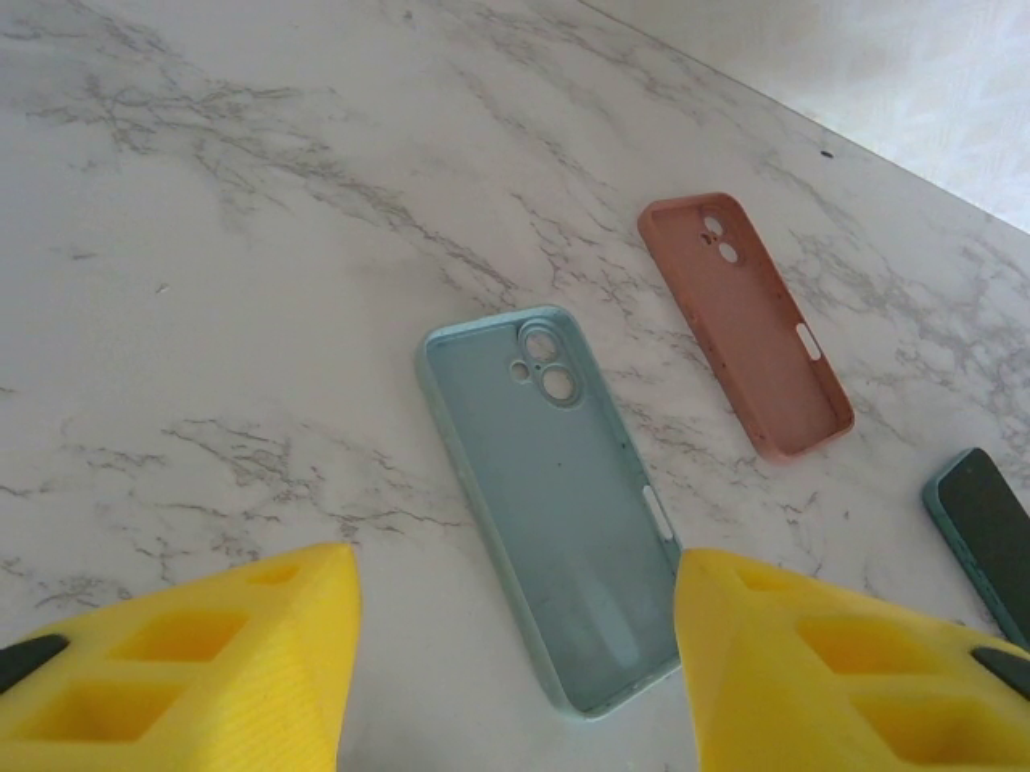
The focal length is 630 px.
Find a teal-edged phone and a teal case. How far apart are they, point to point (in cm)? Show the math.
Teal-edged phone: at (974, 507), depth ≈ 34.5 cm
Teal case: at (573, 523), depth ≈ 24.1 cm
Offset in the image plane ≈ 23.3 cm
Depth offset = 34.5 − 24.1 = 10.4 cm
Distance = √(offset in the image plane² + depth offset²) = √(23.3² + 10.4²) = 25.5 cm
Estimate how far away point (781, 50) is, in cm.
43.0
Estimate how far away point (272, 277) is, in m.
0.231
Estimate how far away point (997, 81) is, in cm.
44.2
